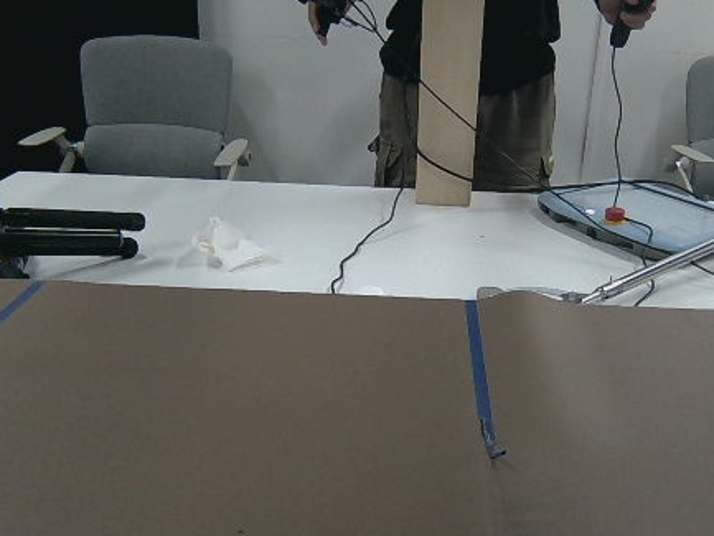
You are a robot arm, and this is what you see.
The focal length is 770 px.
Input: Distance of the surface at (192, 155) from camera < 3 metres? Reply YES or NO.
Output: YES
Input: How far is the surface at (112, 68) located from the surface at (467, 398)?
Output: 1.98 metres
Input: Camera distance of the surface at (223, 134)?
Output: 2.30 metres
Input: Which is nearer to us in this shot, the surface at (15, 183) or the surface at (205, 145)?
Output: The surface at (15, 183)
Input: What depth does the camera see the surface at (467, 398) at?
Output: 0.55 metres
Input: What's the camera depth reading for the surface at (238, 81)?
Output: 2.52 metres
